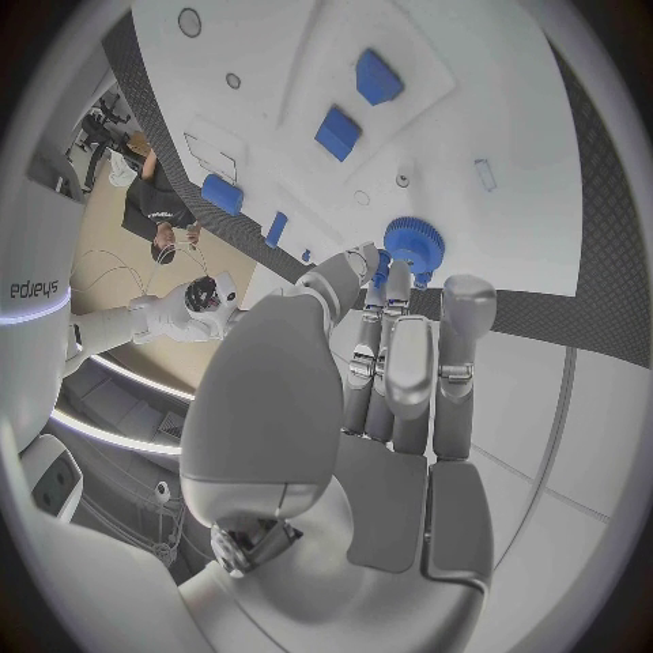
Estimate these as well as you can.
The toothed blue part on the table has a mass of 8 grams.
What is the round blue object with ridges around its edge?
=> A blue gear
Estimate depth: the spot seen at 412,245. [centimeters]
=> 14.9
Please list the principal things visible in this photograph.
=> The photograph shows a robotic hand, several blue parts on a white work surface, another robotic arm, and a person in dark clothing.
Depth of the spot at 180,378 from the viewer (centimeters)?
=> 217.7
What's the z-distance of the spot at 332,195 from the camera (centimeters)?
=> 16.4
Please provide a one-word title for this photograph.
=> Robotics
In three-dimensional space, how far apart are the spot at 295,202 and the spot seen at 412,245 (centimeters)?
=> 13.6
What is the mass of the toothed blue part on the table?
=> The toothed blue part has a mass of 8 grams.
